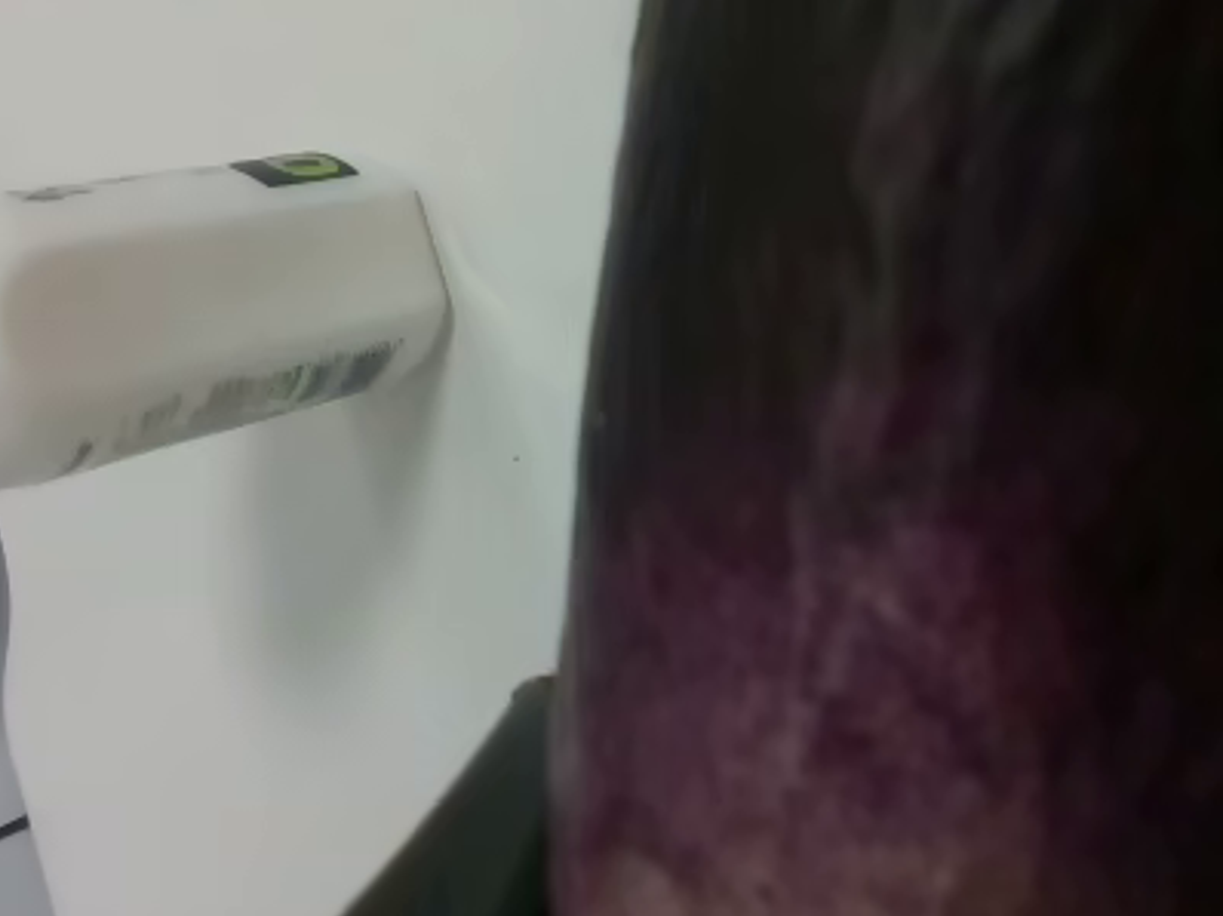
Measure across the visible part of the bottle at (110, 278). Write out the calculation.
Real size ≈ 5.1 cm
Edge pixels: (88, 185), (151, 448)
Apparent size = √((151 − 88)² + (448 − 185)²) = 270 px
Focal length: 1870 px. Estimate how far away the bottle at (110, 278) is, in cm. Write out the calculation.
Distance from the camera = focal length × real size ÷ apparent size = 1870 × 5.1 ÷ 270 = 35.3 cm
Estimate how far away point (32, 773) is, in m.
0.552
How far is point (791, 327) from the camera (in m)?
0.072
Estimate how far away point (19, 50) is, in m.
0.479
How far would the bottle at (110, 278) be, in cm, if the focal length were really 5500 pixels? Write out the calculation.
Distance from the camera = focal length × real size ÷ apparent size = 5500 × 5.1 ÷ 270 = 103.9 cm
